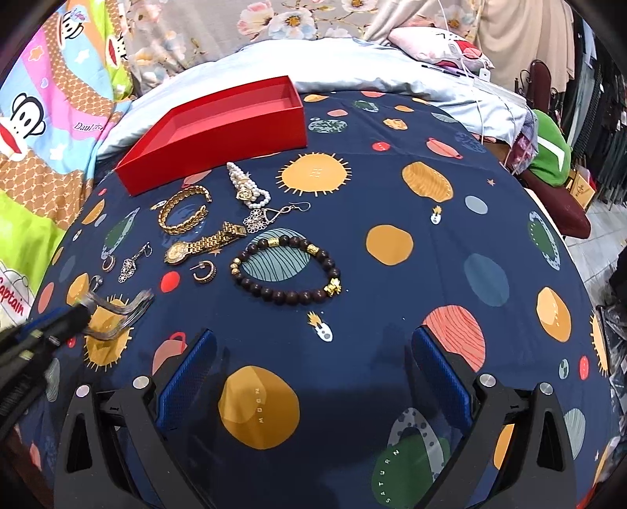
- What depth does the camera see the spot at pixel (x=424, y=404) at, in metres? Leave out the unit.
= 0.102
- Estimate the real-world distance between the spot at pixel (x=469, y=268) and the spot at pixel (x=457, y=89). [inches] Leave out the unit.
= 20.5
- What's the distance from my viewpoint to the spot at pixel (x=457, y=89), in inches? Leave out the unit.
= 15.0
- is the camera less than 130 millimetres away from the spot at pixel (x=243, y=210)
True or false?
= False
